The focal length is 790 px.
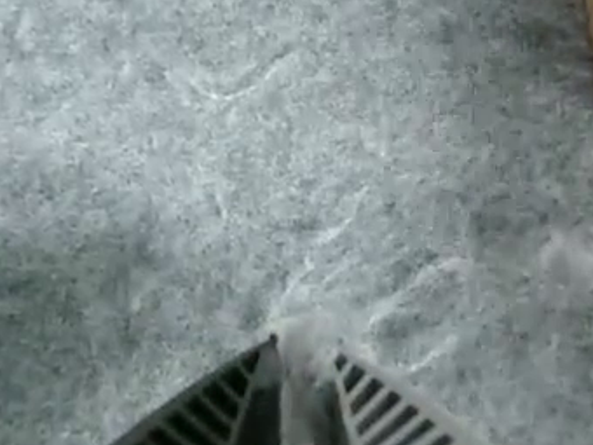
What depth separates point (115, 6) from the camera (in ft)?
0.612

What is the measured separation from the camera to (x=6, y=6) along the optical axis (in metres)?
0.184

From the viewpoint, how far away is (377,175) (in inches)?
7.15

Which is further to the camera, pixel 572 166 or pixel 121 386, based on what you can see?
pixel 572 166

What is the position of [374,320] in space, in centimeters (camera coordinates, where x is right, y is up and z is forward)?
(1.7, -2.2, 17.3)

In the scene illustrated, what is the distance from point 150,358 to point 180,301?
14mm

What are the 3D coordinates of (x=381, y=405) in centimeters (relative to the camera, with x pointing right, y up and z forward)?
(1.2, -2.6, 10.9)

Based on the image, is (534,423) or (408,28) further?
(408,28)

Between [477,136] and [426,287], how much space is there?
3.9cm

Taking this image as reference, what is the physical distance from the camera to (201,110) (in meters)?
0.182

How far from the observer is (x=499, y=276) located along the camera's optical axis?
0.178m

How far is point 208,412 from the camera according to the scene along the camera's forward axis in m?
0.111

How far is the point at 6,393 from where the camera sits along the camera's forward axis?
16.4 centimetres

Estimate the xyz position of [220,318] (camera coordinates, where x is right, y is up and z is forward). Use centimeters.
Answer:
(-1.6, -2.1, 17.1)

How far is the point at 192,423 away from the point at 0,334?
0.249ft

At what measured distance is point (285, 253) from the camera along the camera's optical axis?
0.575 ft

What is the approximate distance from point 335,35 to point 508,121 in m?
0.046

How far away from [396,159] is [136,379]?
0.076 metres

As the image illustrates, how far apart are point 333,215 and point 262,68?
39mm

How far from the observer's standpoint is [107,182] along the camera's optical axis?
176 mm
